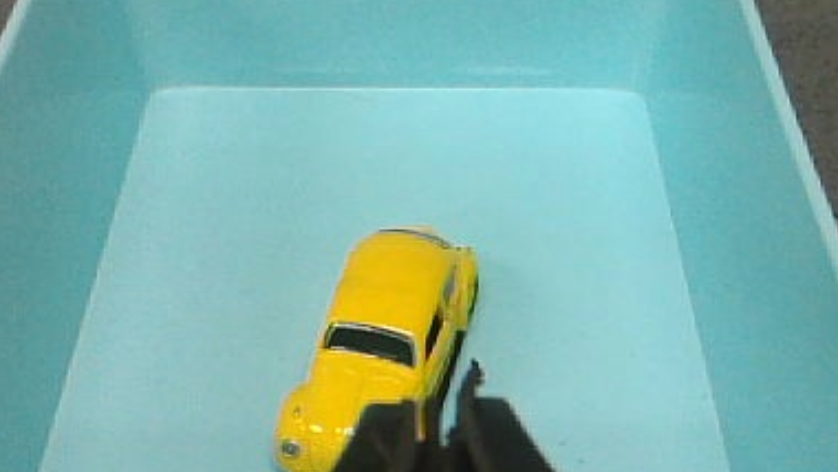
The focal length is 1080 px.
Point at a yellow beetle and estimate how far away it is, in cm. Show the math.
Position in the image: (404, 296)
Opposite edges: (320, 335), (441, 388)
Span in pixels = √((441 - 320)² + (388 - 335)²) = 132 px
Real span ≈ 4.3 cm
Distance from the camera = focal length · real span / span in pixels = 1080 · 4.3 / 132 = 35.2 cm
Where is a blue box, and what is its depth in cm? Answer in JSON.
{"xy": [252, 69], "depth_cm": 46.9}
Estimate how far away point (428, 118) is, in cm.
46.5
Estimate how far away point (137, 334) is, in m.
0.382
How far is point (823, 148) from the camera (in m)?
0.460
